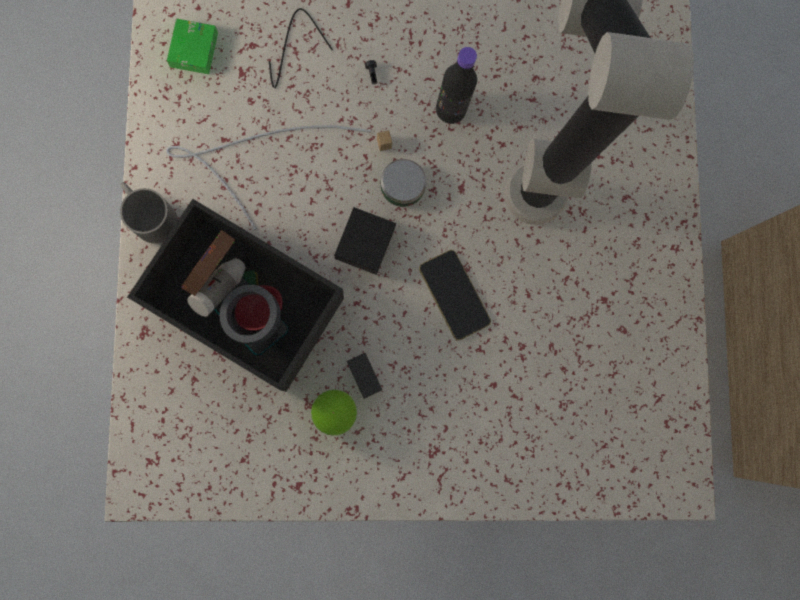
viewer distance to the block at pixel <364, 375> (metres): 1.42
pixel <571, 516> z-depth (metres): 1.42
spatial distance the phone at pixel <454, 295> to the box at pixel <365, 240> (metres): 0.19
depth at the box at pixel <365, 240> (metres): 1.43
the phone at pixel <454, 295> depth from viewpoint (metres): 1.46
